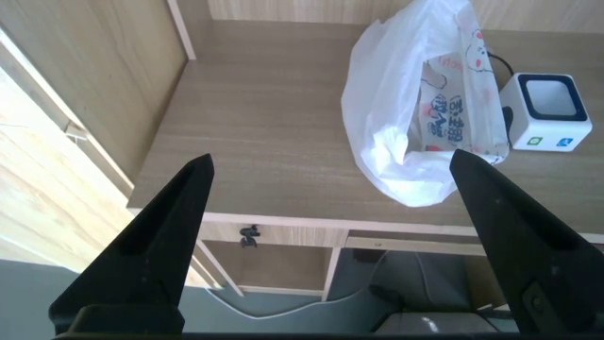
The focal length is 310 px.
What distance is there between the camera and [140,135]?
1.634 feet

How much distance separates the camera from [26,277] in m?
1.163

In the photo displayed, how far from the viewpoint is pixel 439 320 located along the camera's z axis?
101.0 cm

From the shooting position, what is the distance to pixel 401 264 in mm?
1109

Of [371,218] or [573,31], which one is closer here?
[371,218]

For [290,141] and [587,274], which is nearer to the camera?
[587,274]

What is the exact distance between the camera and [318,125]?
0.523 m

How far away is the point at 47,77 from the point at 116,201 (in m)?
0.240

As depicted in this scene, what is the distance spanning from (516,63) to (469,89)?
0.741 feet

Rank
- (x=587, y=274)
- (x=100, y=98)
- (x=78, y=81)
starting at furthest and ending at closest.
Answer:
(x=100, y=98)
(x=78, y=81)
(x=587, y=274)

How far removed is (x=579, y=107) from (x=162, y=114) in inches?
26.88

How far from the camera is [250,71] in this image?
1.958 ft

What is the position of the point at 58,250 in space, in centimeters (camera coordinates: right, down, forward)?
(-64.0, 19.7, 80.5)

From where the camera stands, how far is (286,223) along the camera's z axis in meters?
0.433

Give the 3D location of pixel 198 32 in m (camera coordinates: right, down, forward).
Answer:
(-0.207, -0.287, 0.615)

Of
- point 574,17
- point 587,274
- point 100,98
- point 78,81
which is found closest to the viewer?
point 587,274

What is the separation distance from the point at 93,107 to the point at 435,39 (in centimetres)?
53.9

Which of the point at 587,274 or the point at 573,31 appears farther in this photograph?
the point at 573,31

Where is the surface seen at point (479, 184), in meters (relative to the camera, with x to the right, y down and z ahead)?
(0.062, 0.003, 0.108)

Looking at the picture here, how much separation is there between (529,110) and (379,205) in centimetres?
27.7

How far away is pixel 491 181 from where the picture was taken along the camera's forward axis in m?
0.103

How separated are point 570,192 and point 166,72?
688 millimetres

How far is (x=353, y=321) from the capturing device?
1009mm
